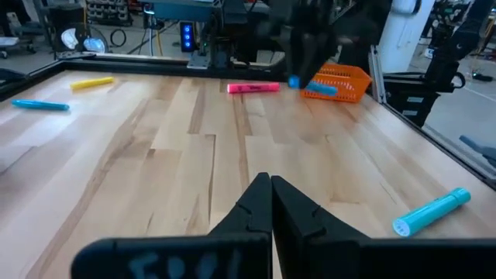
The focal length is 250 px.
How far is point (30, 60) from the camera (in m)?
2.977
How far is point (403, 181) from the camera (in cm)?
32.0
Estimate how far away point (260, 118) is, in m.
0.441
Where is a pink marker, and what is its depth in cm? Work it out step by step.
Location: (236, 88)
Edges: (227, 89), (279, 86)
Size in the image = sqrt((279 - 227)^2 + (89 - 86)^2) = 52 px
Actual size ≈ 11.7 cm
Distance from the camera = focal length * actual size / size in the image = 250 * 11.7 / 52 = 56.2 cm
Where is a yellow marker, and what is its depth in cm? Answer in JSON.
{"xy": [91, 82], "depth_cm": 50.2}
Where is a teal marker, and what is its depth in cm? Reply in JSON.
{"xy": [408, 224], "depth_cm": 23.7}
